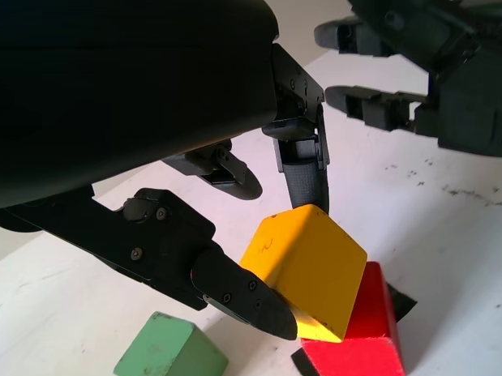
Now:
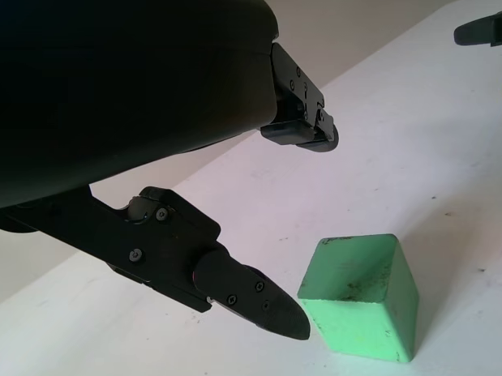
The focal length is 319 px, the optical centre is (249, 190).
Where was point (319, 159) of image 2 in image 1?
[215, 192]
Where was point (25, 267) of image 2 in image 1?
out of view
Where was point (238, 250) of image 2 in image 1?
[121, 275]
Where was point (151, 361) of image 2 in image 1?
[24, 371]
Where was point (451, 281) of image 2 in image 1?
[238, 347]
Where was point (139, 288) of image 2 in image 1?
[42, 295]
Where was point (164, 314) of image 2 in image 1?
[49, 326]
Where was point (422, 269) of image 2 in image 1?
[228, 330]
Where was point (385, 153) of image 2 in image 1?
[261, 200]
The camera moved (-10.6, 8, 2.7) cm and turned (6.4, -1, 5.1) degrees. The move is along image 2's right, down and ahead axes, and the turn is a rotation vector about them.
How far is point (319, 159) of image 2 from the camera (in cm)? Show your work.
In image 1: (215, 192)
Lens distortion: small
With the camera's turn undone = (215, 192) rotated by (-6.4, 1, -5.1) degrees = (222, 231)
Disparity in x = 222 − 319 = -97 px
Pixels from centre = 222 − 249 = -27 px
Depth = (focal length × move right − pixels from centre × move ahead) / disparity = (319 × (-10.6) − (-27) × 2.7) / (-97) = (-3381.4 − (-72.9)) / (-97) = -3308.5 / (-97) = 34.1 cm
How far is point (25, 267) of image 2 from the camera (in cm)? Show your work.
In image 1: out of view, so can't triangulate
Estimated depth ≈ 45.0 cm
